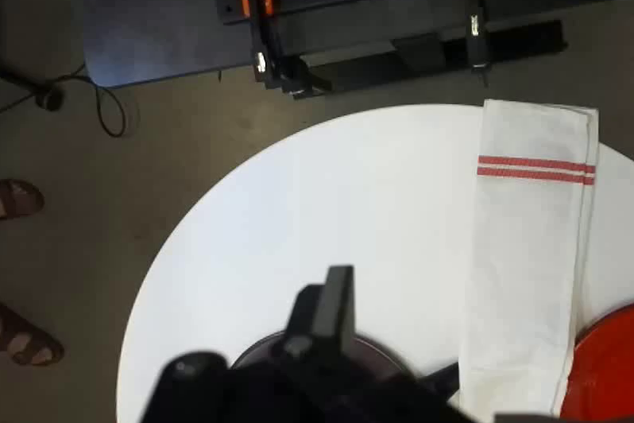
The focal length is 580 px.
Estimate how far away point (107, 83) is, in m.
0.626
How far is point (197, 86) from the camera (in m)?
1.554
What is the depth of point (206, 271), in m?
0.803
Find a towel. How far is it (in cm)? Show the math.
Pixel: (540, 138)
Edge pixels: (470, 260), (582, 271)
Size in the image = sqrt((582 - 470)^2 + (271 - 260)^2) = 113 px
True size: about 14.1 cm
Depth = focal length * true size / size in the image = 580 * 14.1 / 113 = 72.4 cm
